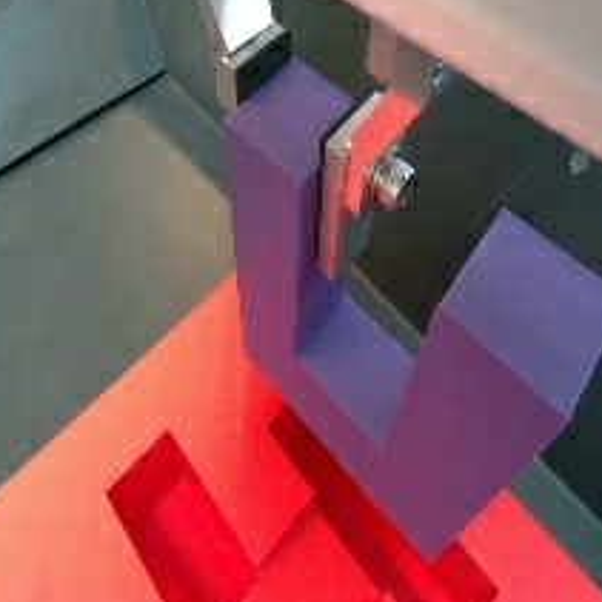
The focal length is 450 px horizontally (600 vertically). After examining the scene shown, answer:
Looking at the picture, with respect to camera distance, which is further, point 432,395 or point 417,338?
point 417,338

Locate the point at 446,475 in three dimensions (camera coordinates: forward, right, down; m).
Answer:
(0.136, 0.043, 0.039)

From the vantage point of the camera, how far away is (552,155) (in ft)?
0.726

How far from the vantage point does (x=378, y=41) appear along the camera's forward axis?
10.8 centimetres

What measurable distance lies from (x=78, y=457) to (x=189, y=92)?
0.279 m

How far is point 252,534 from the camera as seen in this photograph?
0.186 meters

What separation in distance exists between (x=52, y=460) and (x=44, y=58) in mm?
280

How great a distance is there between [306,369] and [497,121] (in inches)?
5.79

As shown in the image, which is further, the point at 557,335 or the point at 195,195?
the point at 195,195

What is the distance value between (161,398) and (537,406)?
165 mm

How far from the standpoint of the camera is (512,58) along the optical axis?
66 millimetres

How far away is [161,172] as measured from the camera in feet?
1.158

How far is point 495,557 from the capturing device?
190mm

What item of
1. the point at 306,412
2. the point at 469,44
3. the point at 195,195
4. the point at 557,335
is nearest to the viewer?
the point at 469,44

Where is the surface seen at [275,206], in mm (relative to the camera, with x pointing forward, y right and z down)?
(130, -8, -21)

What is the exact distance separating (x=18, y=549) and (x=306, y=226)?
0.516ft

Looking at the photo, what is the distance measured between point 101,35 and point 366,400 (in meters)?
0.355

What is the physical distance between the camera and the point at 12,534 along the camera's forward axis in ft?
0.583

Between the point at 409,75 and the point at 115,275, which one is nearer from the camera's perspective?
the point at 409,75

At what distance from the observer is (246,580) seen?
215 millimetres

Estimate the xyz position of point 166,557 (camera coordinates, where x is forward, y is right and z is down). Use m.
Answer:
(0.221, -0.068, 0.098)

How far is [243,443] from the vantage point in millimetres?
204

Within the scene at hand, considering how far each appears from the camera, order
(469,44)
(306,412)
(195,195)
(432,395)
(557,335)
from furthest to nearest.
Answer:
(195,195), (306,412), (432,395), (557,335), (469,44)
